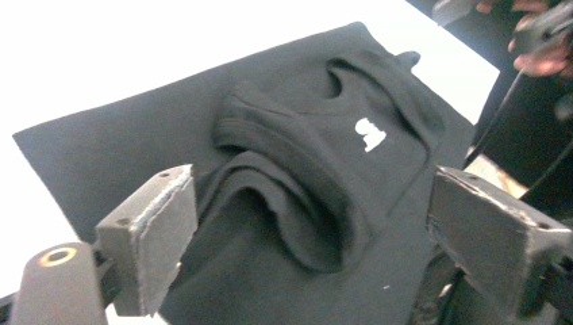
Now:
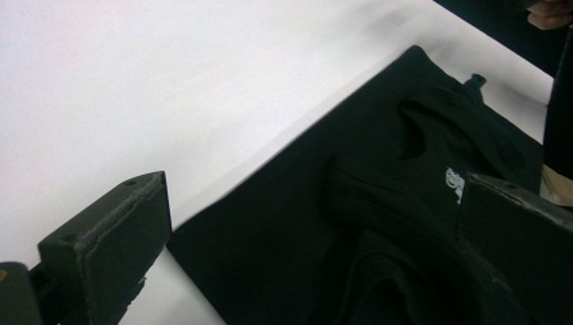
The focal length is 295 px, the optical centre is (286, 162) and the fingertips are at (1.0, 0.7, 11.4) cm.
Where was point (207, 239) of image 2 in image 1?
[67, 143]
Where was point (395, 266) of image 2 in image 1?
[269, 182]
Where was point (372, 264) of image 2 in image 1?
[241, 175]
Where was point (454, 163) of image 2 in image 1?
[370, 114]
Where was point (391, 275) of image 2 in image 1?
[258, 185]
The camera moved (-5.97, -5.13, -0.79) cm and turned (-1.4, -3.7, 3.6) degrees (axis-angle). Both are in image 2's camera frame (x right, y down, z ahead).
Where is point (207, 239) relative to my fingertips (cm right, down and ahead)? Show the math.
In image 1: (67, 143)
Lens distortion: small
Without the rotation = (67, 143) rotated by (1.4, 3.7, -3.6) degrees = (94, 149)
Disparity in x = 94 - 207 = -113 px
Pixels from centre = 94 - 286 = -192 px
Depth = (focal length * move right - pixels from centre * move ahead) / disparity = (295 * (-5.97) - (-192) * (-0.79)) / (-113) = (-1761.15 - 151.68) / (-113) = -1912.83 / (-113) = 16.9 cm
Right of the camera = (x - centre x) * depth / focal length = (207 - 286) * 16.9 / 295 = -4.5 cm
Down from the camera = (y - centre y) * depth / focal length = (239 - 162) * 16.9 / 295 = 4.4 cm
From the fingertips = (right, down, depth) - fingertips = (-4.5, 4.4, 16.9) - (1.0, 0.7, 11.4) = (-5.5, 3.7, 5.5) cm
Between the fingers? no
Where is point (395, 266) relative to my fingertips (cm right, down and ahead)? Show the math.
In image 1: (269, 182)
Lens distortion: small
Without the rotation = (269, 182) rotated by (1.4, 3.7, -3.6) degrees = (289, 175)
Disparity in x = 289 - 395 = -106 px
Pixels from centre = 289 - 286 = 3 px
Depth = (focal length * move right - pixels from centre * move ahead) / disparity = (295 * (-5.97) - 3 * (-0.79)) / (-106) = (-1761.15 - (-2.37)) / (-106) = -1758.78 / (-106) = 16.6 cm
Right of the camera = (x - centre x) * depth / focal length = (395 - 286) * 16.6 / 295 = 6.1 cm
Down from the camera = (y - centre y) * depth / focal length = (266 - 162) * 16.6 / 295 = 5.9 cm
From the fingertips = (right, down, depth) - fingertips = (6.1, 5.9, 16.6) - (1.0, 0.7, 11.4) = (5.1, 5.2, 5.2) cm
Between the fingers? no
